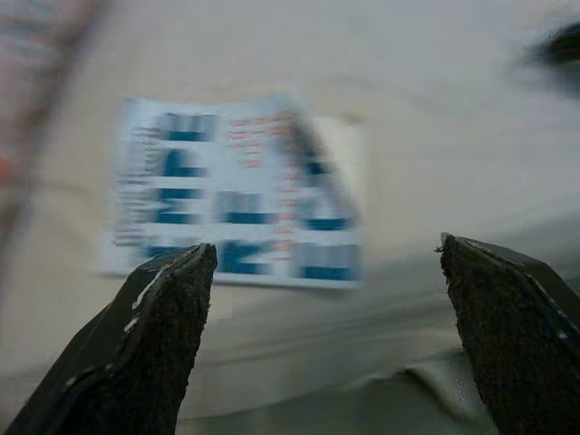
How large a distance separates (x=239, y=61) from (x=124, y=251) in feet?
0.720

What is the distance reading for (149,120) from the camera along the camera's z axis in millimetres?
292

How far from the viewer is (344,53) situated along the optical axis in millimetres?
353

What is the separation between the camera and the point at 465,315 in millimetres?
93

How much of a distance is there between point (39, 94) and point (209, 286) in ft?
1.116

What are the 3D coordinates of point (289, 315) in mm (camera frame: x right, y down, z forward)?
(-2, 68, 264)

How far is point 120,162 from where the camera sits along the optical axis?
0.285 meters

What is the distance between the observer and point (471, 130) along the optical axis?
293mm

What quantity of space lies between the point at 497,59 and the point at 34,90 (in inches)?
16.24

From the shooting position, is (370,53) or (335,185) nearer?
(335,185)

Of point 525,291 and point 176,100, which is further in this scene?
point 176,100

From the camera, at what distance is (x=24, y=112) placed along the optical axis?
1.046 feet

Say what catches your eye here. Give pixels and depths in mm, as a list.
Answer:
- blurred book (235, 195): 270 mm

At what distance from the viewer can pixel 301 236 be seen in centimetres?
25.2

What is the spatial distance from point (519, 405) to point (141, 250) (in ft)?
0.843

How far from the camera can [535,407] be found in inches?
2.58

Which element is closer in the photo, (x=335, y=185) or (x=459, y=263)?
(x=459, y=263)

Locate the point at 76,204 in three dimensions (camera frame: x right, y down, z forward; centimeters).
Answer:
(-18.7, -1.4, 31.9)
